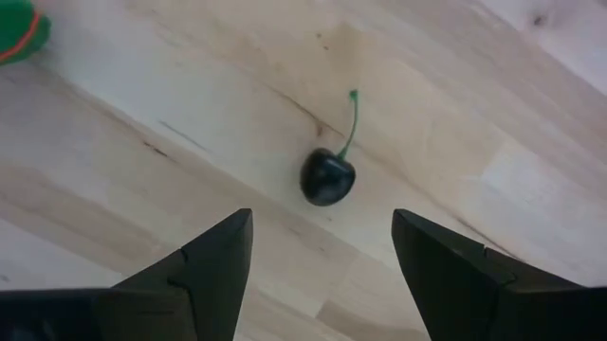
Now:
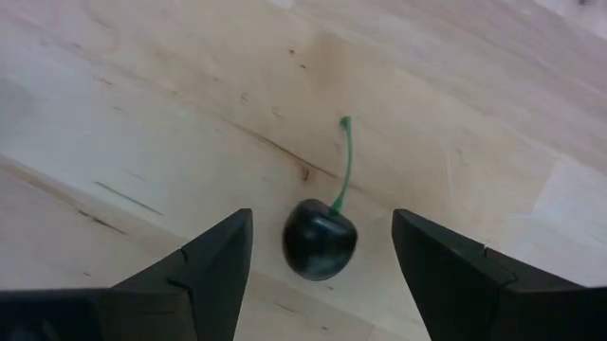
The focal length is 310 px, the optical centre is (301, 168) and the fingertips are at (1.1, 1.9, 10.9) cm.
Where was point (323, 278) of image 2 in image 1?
[327, 204]
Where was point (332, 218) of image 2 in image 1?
[339, 160]
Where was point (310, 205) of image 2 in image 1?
[323, 151]
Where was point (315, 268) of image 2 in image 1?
[322, 196]
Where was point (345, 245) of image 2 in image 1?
[346, 181]
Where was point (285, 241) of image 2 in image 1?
[301, 176]
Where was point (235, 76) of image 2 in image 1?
[274, 49]
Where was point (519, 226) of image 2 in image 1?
[471, 186]
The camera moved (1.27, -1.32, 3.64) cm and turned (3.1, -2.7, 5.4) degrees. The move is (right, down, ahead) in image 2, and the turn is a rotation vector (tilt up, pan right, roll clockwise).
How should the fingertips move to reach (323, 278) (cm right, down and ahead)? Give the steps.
In image 1: (327, 204)
Lens distortion: small
Without the rotation = (327, 204) rotated by (-3.1, 2.7, -5.4) degrees = (346, 218)
Disparity in y = 218 − 278 = -60 px
Pixels from centre = 218 − 168 = 50 px
Depth = (focal length × move down − pixels from centre × move ahead) / disparity = (310 × (-1.32) − 50 × 3.64) / (-60) = (-409.2 − 182) / (-60) = -591.2 / (-60) = 9.9 cm
Right of the camera = (x − centre x) × depth / focal length = (323 − 301) × 9.9 / 310 = 0.7 cm
Down from the camera = (y − centre y) × depth / focal length = (278 − 168) × 9.9 / 310 = 3.5 cm
Offset = (right, down, depth) − fingertips = (0.7, 3.5, 9.9) − (1.1, 1.9, 10.9) = (-0.4, 1.6, -1.0) cm
Would the fingertips close on that exact spot? maybe
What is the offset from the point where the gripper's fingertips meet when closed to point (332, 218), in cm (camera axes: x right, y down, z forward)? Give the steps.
In image 1: (339, 160)
Lens distortion: small
Without the rotation = (339, 160) rotated by (-3.1, 2.7, -5.4) degrees = (354, 173)
Disparity in y = 173 − 218 = -45 px
Pixels from centre = 173 − 168 = 5 px
Depth = (focal length × move down − pixels from centre × move ahead) / disparity = (310 × (-1.32) − 5 × 3.64) / (-45) = (-409.2 − 18.2) / (-45) = -427.4 / (-45) = 9.5 cm
Right of the camera = (x − centre x) × depth / focal length = (332 − 301) × 9.5 / 310 = 0.9 cm
Down from the camera = (y − centre y) × depth / focal length = (218 − 168) × 9.5 / 310 = 1.5 cm
Offset = (right, down, depth) − fingertips = (0.9, 1.5, 9.5) − (1.1, 1.9, 10.9) = (-0.2, -0.4, -1.4) cm
Would the fingertips close on that exact spot? yes
